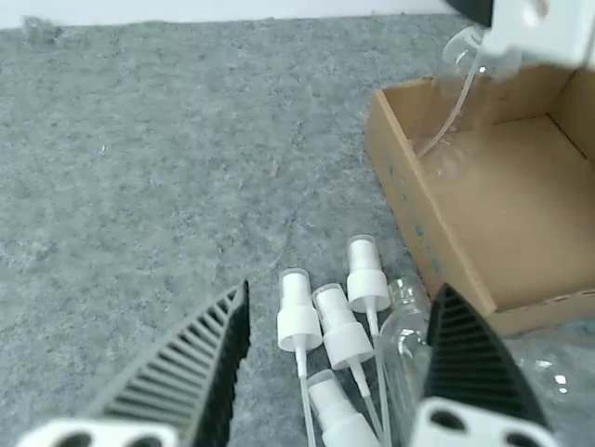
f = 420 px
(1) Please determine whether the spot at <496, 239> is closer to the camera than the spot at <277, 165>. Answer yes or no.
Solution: yes
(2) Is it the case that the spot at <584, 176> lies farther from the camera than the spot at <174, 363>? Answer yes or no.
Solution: yes
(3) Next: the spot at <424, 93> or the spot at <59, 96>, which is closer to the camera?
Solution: the spot at <424, 93>
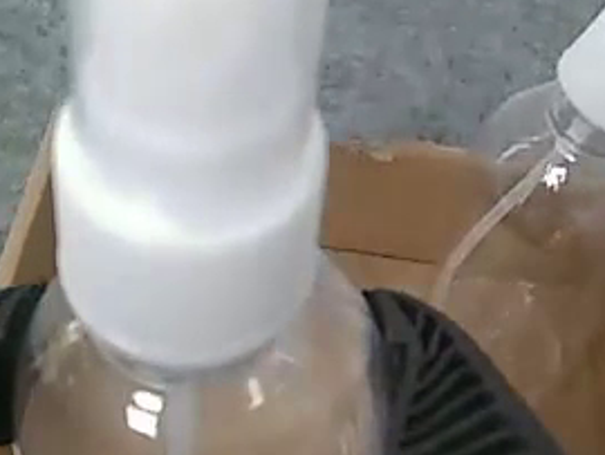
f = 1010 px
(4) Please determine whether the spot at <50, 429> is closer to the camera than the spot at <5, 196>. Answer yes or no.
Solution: yes
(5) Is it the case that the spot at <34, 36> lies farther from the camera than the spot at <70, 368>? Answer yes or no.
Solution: yes
